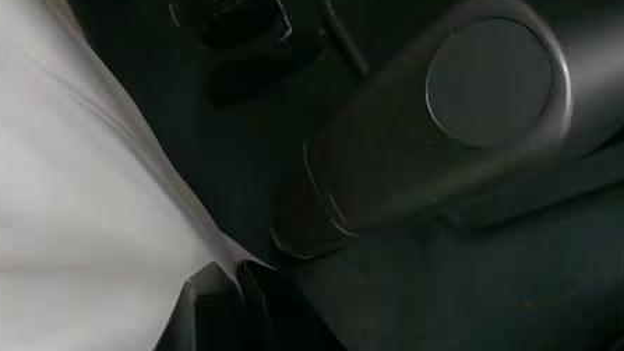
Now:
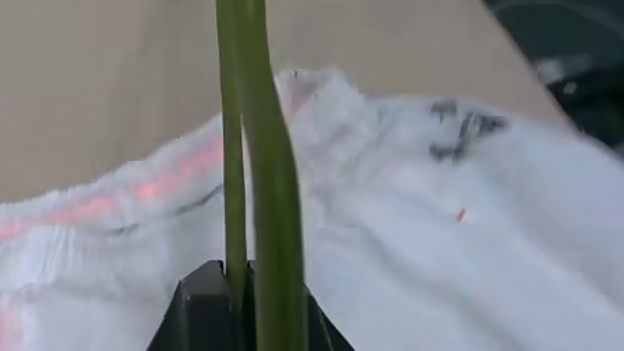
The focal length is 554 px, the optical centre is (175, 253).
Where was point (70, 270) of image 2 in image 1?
out of view
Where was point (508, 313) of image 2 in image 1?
out of view
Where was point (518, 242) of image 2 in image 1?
out of view
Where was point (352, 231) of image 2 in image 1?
out of view
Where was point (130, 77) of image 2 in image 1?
out of view
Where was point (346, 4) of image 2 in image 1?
out of view
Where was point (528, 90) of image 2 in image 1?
out of view
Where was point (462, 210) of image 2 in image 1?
out of view
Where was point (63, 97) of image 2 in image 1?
out of view
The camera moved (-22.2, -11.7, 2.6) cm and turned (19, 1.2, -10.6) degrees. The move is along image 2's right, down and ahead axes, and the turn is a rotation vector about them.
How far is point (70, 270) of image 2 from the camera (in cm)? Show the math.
In image 1: out of view, so can't triangulate
Depth by eye ≈ 19.7 cm
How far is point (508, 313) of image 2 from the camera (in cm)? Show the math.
In image 1: out of view, so can't triangulate
Depth by eye ≈ 17.0 cm
